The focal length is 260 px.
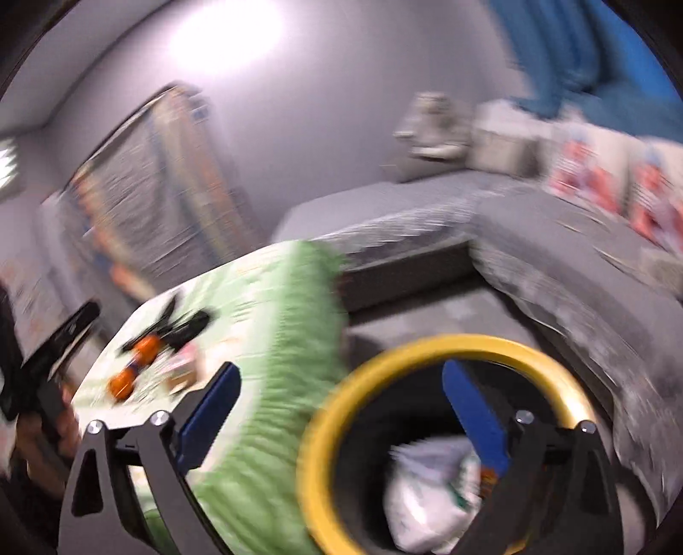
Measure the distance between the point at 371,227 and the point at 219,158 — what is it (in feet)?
4.19

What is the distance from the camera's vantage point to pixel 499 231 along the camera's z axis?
78.2cm

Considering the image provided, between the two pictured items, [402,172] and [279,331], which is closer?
[279,331]

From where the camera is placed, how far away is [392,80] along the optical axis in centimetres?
148.1

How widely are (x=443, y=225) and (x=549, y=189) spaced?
54.8 centimetres

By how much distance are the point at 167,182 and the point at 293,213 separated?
893 mm

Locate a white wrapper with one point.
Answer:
(431, 491)

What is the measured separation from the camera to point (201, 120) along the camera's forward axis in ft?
4.30

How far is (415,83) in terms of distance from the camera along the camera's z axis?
58.73 inches

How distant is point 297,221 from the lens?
58.35 inches

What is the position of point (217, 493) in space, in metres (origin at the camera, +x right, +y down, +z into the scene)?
(-0.113, 0.185, 0.165)

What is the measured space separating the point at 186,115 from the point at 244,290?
55.42 inches

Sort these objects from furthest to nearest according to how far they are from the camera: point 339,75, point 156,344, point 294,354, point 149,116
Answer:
point 339,75, point 149,116, point 156,344, point 294,354

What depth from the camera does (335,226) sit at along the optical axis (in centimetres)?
115.7

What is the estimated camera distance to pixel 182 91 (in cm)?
107.5

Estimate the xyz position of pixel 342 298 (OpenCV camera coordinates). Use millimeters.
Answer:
(6, 36, 1205)

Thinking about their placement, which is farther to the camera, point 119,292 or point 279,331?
point 119,292

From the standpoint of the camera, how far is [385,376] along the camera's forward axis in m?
0.28
